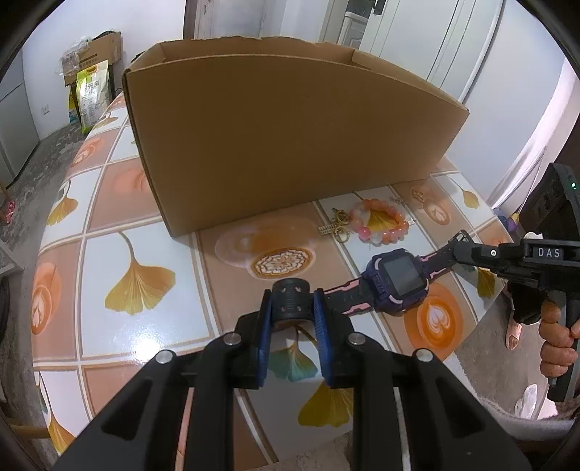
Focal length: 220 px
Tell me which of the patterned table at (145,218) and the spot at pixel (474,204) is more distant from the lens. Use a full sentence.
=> Between the patterned table at (145,218) and the spot at pixel (474,204), the greater distance from the camera belongs to the spot at pixel (474,204).
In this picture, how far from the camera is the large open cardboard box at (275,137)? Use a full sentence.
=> The z-distance from the camera to the large open cardboard box at (275,137) is 4.2 inches.
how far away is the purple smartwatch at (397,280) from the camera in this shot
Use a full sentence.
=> Looking through the camera, the purple smartwatch at (397,280) is about 5.1 inches away.
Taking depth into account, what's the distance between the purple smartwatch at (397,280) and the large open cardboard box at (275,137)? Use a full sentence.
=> The distance separating the purple smartwatch at (397,280) and the large open cardboard box at (275,137) is roughly 4.4 inches.
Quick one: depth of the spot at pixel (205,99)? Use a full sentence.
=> The picture puts the spot at pixel (205,99) at a depth of 2.9 inches.
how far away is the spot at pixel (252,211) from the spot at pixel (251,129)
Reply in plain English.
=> Straight-line distance, the spot at pixel (251,129) to the spot at pixel (252,211): 2.6 inches.
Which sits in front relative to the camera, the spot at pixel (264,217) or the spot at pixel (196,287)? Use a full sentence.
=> Of the two, the spot at pixel (264,217) and the spot at pixel (196,287), the one nearest the camera is the spot at pixel (196,287).
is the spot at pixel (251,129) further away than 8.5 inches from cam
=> No
